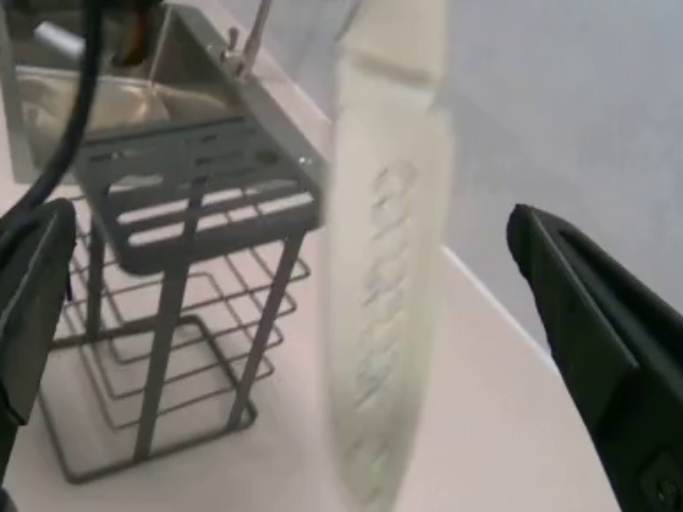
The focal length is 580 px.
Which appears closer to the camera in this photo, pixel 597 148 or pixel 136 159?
pixel 136 159

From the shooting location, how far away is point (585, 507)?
1.900 feet

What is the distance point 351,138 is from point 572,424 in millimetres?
617

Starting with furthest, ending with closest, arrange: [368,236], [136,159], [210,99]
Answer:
[210,99] → [136,159] → [368,236]

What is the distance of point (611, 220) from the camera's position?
61.2 cm

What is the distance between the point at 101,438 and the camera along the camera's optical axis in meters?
0.42

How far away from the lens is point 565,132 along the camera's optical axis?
642 millimetres

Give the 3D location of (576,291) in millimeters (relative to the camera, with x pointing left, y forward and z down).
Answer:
(-40, 106, 6)

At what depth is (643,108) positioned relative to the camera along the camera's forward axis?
1.912ft

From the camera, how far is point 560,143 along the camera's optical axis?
2.124 feet

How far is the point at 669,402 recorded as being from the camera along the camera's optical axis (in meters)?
0.08

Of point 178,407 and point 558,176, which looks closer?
point 178,407

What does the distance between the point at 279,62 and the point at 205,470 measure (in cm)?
81.8

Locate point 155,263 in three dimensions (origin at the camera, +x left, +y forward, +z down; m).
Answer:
(0.093, 0.278, 0.004)

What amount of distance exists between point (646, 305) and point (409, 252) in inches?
1.93

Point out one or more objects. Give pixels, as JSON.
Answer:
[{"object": "knife", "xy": [386, 271]}, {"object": "wire rack", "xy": [194, 287]}, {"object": "sink", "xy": [106, 87]}]

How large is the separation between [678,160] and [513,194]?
17.0cm

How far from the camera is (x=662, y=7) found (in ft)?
1.85
